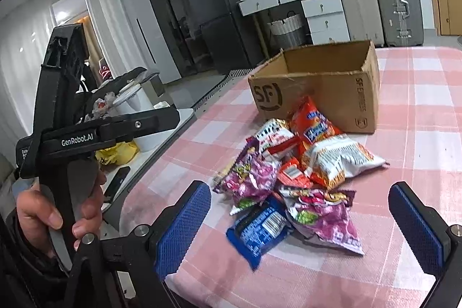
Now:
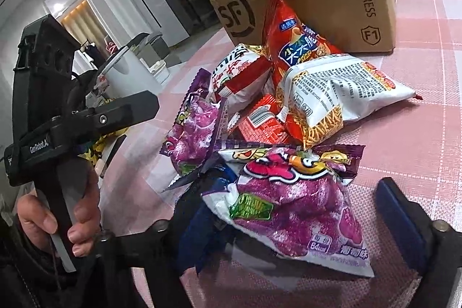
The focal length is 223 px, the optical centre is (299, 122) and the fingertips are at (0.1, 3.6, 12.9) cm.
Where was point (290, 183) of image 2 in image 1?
[325, 206]
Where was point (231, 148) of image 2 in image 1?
[287, 190]
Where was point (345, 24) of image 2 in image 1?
[346, 115]
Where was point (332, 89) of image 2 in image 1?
[341, 160]
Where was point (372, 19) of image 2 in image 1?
[363, 112]
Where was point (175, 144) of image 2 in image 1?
[237, 186]
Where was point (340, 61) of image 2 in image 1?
[343, 142]
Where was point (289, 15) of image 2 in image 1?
[313, 108]
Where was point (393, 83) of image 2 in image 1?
[373, 156]
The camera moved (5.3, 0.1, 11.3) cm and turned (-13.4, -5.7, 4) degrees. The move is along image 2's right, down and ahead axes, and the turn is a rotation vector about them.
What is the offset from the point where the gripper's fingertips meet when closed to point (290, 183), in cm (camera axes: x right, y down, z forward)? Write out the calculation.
Match in image 1: (325, 206)
Lens distortion: small
Corrected for the turn = (325, 206) rotated by (13.4, 5.7, -4) degrees = (350, 149)
Disparity in x = 350 - 290 = 60 px
Pixels from centre = 350 - 299 = 51 px
Depth = (focal length · move right - pixels from centre · move ahead) / disparity = (223 · 5.3 - 51 · 11.3) / 60 = (1181.9 - 576.3) / 60 = 605.6 / 60 = 10.1 cm
Right of the camera = (x - centre x) · depth / focal length = (290 - 299) · 10.1 / 223 = -0.4 cm
Down from the camera = (y - centre y) · depth / focal length = (183 - 122) · 10.1 / 223 = 2.8 cm
From the fingertips = (right, down, depth) - fingertips = (-0.4, 2.8, 10.1) - (0.1, 3.6, 12.9) = (-0.5, -0.8, -2.8) cm
Between the fingers? maybe
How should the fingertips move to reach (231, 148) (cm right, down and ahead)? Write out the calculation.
Match in image 1: (287, 190)
Lens distortion: small
Corrected for the turn = (287, 190) rotated by (13.4, 5.7, -4) degrees = (312, 136)
Disparity in x = 312 - 231 = 81 px
Pixels from centre = 312 - 299 = 13 px
Depth = (focal length · move right - pixels from centre · move ahead) / disparity = (223 · 5.3 - 13 · 11.3) / 81 = (1181.9 - 146.9) / 81 = 1035 / 81 = 12.8 cm
Right of the camera = (x - centre x) · depth / focal length = (231 - 299) · 12.8 / 223 = -3.9 cm
Down from the camera = (y - centre y) · depth / focal length = (148 - 122) · 12.8 / 223 = 1.5 cm
From the fingertips = (right, down, depth) - fingertips = (-3.9, 1.5, 12.8) - (0.1, 3.6, 12.9) = (-4.0, -2.1, -0.1) cm
Between the fingers? no
